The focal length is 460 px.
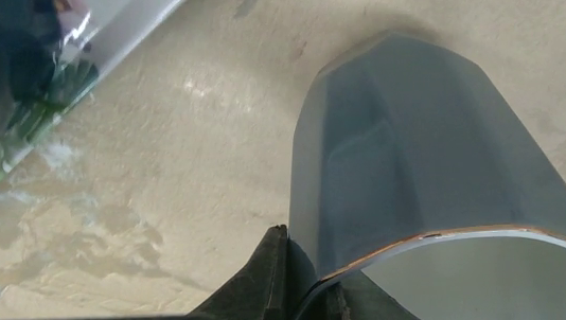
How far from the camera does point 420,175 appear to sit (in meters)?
0.10

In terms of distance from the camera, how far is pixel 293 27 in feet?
0.60

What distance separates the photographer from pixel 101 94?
0.20 m

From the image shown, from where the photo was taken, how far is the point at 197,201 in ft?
0.74

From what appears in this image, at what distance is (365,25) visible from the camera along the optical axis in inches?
7.29

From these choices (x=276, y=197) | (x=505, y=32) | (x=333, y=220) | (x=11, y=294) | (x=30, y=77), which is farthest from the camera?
(x=11, y=294)

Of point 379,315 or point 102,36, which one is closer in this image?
point 379,315

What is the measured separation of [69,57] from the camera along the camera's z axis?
7.14 inches

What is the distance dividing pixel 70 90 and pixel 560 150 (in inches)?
8.71

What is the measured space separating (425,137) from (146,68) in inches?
4.87

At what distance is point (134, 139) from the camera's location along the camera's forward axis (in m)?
0.21

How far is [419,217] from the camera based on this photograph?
0.09m

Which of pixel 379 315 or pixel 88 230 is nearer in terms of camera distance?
pixel 379 315

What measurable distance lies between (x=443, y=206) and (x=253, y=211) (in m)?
0.15

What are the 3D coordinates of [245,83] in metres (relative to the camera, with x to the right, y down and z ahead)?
(-0.015, -0.032, 0.195)

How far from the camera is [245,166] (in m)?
0.22

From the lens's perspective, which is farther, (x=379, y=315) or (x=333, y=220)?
(x=333, y=220)

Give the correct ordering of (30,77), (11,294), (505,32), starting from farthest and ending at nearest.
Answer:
1. (11,294)
2. (505,32)
3. (30,77)

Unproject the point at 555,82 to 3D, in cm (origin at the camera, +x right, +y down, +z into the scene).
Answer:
(12.3, -3.5, 20.1)

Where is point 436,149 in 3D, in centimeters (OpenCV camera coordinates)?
(3.6, -0.2, 10.5)

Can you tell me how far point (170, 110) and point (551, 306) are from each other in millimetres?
158

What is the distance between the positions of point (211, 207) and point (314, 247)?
131 mm

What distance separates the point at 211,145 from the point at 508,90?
13.6cm
